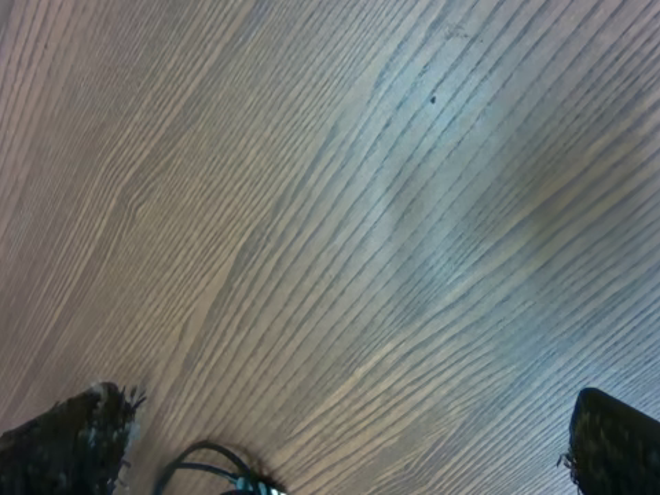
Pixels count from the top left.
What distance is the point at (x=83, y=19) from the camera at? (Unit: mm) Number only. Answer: 328
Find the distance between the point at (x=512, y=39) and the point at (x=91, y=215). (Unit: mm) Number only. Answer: 329
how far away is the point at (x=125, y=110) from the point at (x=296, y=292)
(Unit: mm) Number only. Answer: 182
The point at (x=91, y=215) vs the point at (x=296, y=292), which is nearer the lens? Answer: point at (x=296, y=292)
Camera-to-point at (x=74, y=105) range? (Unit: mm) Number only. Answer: 347
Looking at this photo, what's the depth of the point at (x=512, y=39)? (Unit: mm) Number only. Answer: 236
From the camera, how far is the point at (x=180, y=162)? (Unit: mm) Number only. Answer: 326
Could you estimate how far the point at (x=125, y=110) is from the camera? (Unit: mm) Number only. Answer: 332
